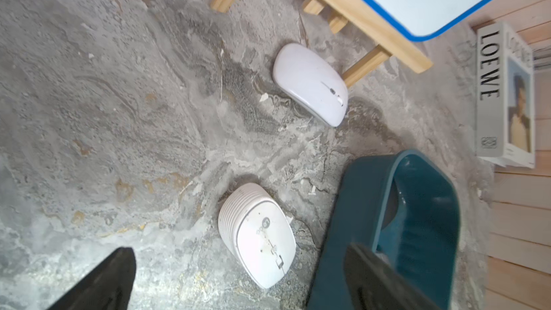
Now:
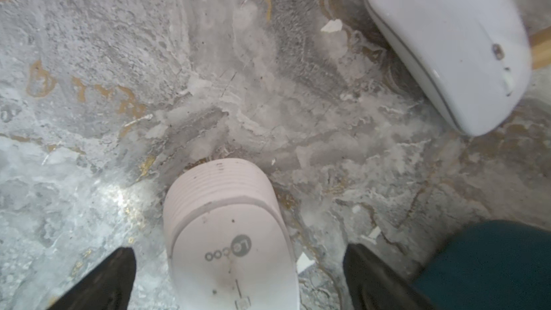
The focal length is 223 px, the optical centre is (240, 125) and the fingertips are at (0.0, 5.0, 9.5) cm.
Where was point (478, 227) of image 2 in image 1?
[351, 165]
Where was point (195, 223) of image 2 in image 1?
[244, 223]
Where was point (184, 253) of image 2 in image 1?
[244, 238]
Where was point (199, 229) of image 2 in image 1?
[246, 225]
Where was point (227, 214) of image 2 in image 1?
[256, 211]
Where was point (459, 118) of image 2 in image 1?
[327, 121]
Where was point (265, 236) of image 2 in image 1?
[274, 213]
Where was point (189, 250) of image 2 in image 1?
[246, 235]
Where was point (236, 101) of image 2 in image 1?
[232, 154]
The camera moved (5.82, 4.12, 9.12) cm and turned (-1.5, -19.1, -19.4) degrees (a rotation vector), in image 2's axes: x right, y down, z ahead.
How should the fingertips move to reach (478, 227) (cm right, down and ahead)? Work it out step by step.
Same point in image 1: (351, 165)
Lens distortion: small
Without the rotation = (351, 165) rotated by (1.5, 19.1, 19.4) degrees = (437, 226)
Parallax in x = 437 - 478 = -41 px
Pixels from centre = 437 - 240 = 197 px
Depth = (focal length * move right - pixels from centre * move ahead) / parallax = (223 * 5.82 - 197 * 9.12) / (-41) = (1297.86 - 1796.64) / (-41) = -498.78 / (-41) = 12.2 cm
Right of the camera: about 13.1 cm
Down from the camera: about 5.2 cm
From the fingertips = (right, down, depth) - fingertips = (13.1, 5.2, 12.2) - (0.0, 5.0, 9.5) = (13.1, 0.2, 2.7) cm
Would the fingertips close on that exact spot? no
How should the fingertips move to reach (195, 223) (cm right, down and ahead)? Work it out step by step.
Same point in image 1: (244, 223)
Lens distortion: small
Without the rotation = (244, 223) rotated by (1.5, 19.1, 19.4) degrees = (286, 228)
Parallax in x = 286 - 195 = 91 px
Pixels from centre = 286 - 240 = 46 px
Depth = (focal length * move right - pixels from centre * move ahead) / parallax = (223 * 5.82 - 46 * 9.12) / 91 = (1297.86 - 419.52) / 91 = 878.34 / 91 = 9.7 cm
Right of the camera: about -1.9 cm
Down from the camera: about 4.0 cm
From the fingertips = (right, down, depth) - fingertips = (-1.9, 4.0, 9.7) - (0.0, 5.0, 9.5) = (-1.9, -1.0, 0.2) cm
Would the fingertips close on that exact spot? maybe
